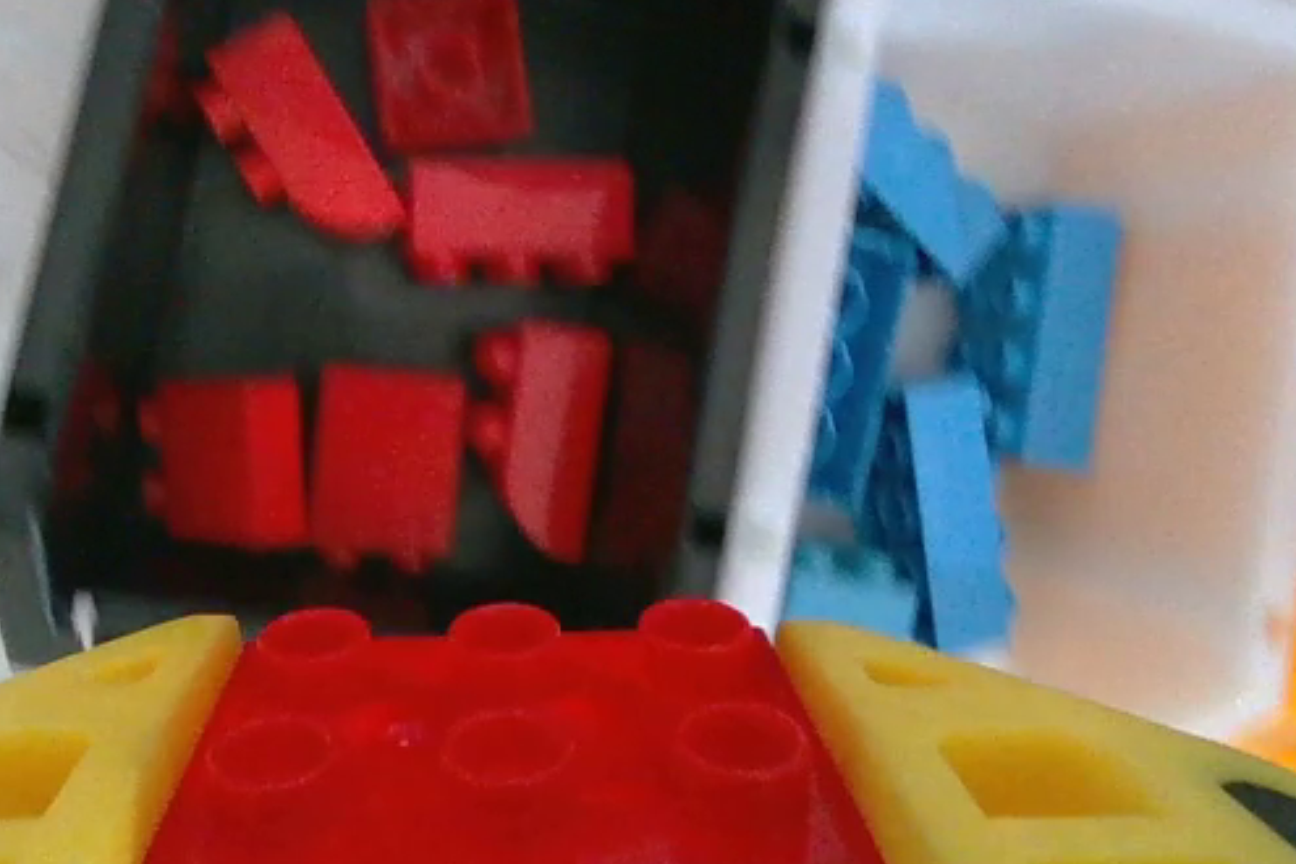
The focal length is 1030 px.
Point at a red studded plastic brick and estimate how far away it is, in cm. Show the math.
Position in the image: (446, 48)
Edge pixels: (372, 74), (523, 59)
Size in pixels = sqrt((523 - 372)**2 + (74 - 59)**2) = 152 px
True size ~ 3.3 cm
Depth = focal length * true size / size in pixels = 1030 * 3.3 / 152 = 22.4 cm
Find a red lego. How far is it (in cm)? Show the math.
Position in the image: (270, 103)
Edge pixels: (231, 37), (350, 238)
Size in pixels = sqrt((350 - 231)**2 + (238 - 37)**2) = 234 px
True size ~ 4.7 cm
Depth = focal length * true size / size in pixels = 1030 * 4.7 / 234 = 20.7 cm
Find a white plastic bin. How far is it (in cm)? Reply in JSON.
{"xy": [1098, 74], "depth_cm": 23.0}
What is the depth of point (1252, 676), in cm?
20.1
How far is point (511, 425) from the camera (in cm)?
22.0
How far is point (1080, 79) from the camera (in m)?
0.23
